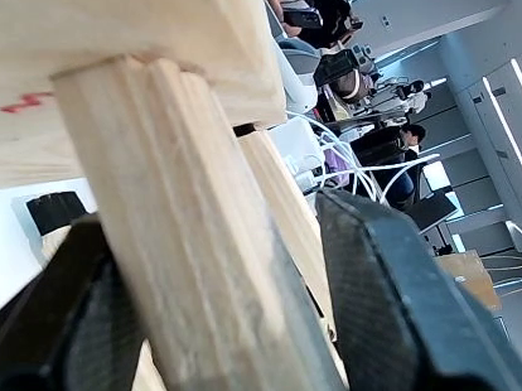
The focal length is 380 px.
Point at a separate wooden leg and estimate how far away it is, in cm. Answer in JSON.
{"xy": [245, 365], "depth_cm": 5.9}
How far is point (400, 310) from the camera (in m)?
0.06
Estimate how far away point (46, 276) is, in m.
0.06
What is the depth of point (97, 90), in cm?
6.7
